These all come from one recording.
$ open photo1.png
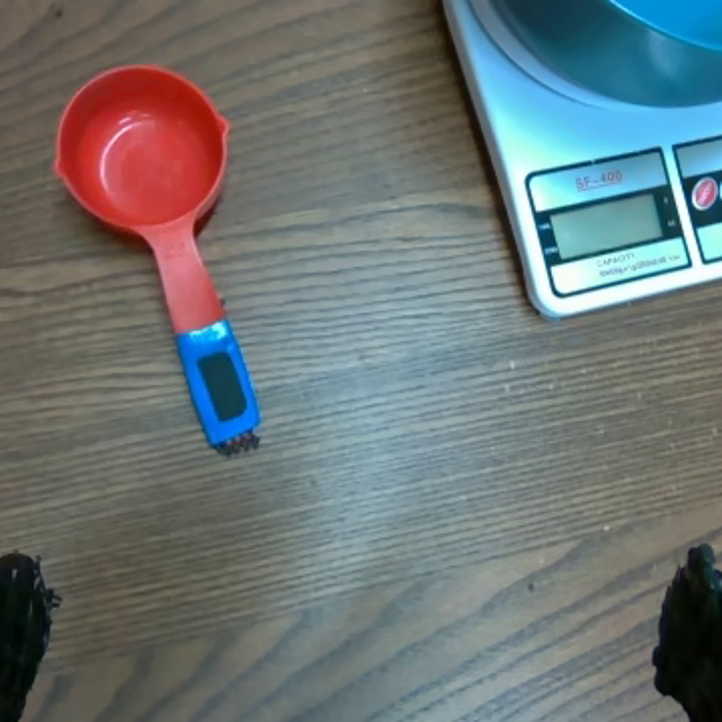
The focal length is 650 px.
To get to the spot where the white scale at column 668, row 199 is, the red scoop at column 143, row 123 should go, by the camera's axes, 22.9 cm right, 2.8 cm down and 1.7 cm forward.
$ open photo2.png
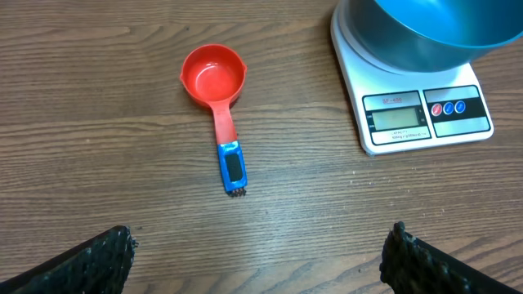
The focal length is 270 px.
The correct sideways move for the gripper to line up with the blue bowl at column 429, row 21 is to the right.
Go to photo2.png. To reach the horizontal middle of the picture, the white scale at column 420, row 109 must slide left.
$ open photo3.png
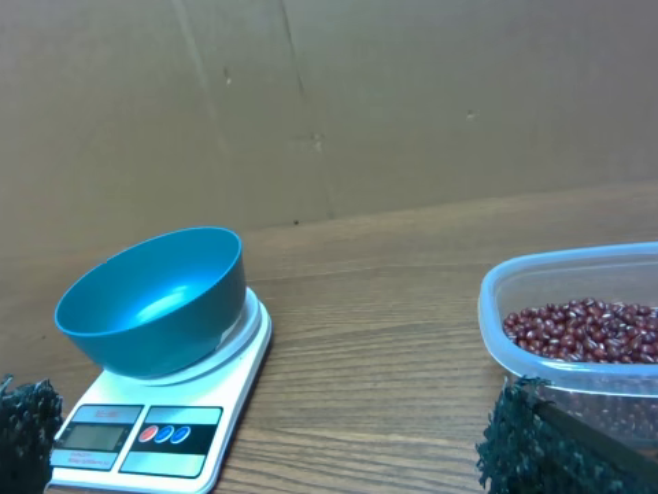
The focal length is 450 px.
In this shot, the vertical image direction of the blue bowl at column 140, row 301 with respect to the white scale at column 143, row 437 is up.
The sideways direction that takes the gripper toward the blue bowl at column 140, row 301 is left.
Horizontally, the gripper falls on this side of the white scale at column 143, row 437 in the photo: right
